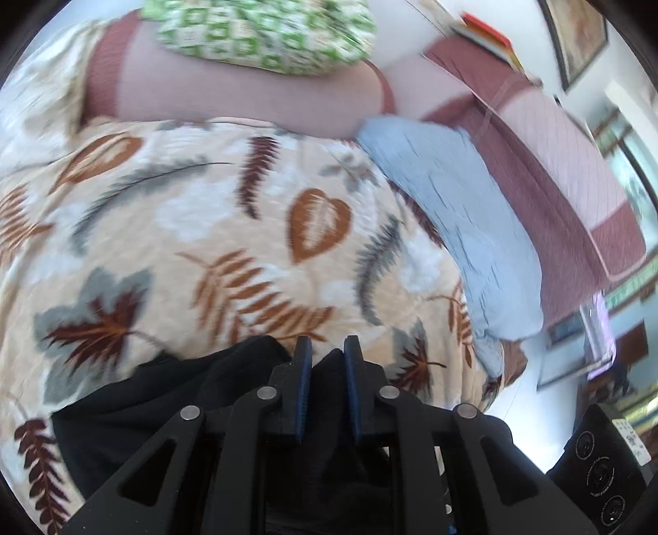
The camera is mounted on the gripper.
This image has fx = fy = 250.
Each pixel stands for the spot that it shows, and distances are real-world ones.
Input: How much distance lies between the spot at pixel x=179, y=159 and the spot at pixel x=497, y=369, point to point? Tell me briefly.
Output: Just about 25.9 in.
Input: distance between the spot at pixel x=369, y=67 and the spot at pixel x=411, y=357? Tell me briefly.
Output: About 30.0 in, straight-line.
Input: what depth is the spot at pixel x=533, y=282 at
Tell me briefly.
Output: 18.0 in or so.
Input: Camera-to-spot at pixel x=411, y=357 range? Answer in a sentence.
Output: It's 13.0 in away.
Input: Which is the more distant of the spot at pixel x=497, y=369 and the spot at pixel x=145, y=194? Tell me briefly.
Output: Farther: the spot at pixel x=497, y=369
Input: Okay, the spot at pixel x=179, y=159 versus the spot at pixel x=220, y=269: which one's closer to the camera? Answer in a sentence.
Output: The spot at pixel x=220, y=269 is in front.
